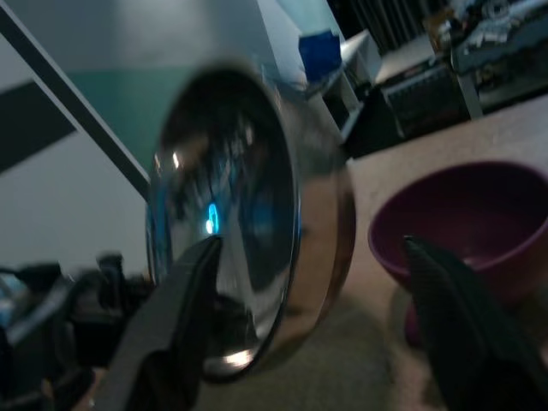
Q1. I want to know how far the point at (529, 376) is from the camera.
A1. Approx. 6.2cm

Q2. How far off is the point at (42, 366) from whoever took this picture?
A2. Approx. 21.3cm

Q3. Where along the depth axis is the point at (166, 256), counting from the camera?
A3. Approx. 29.1cm

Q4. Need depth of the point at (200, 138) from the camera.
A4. Approx. 26.6cm

